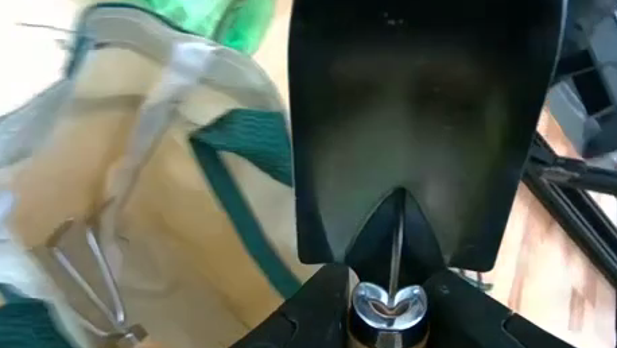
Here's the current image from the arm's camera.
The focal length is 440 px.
[INFO] the trowel at (408, 130) depth (from camera): 9 centimeters
[INFO] viewer distance to the spot at (100, 314): 22 centimeters
[INFO] the spot at (314, 145) vs the spot at (528, 274) closest: the spot at (314, 145)
[INFO] the spot at (369, 119)-to-spot at (147, 340) depth gap: 13 centimeters
[INFO] sensor-to-spot at (497, 173) distance: 9 centimeters
[INFO] the spot at (528, 274) → the spot at (314, 145) length: 42 centimeters
[INFO] the trowel at (408, 130) to the spot at (147, 340) dist: 19 centimeters
[INFO] the spot at (513, 116) depth value: 9 centimeters
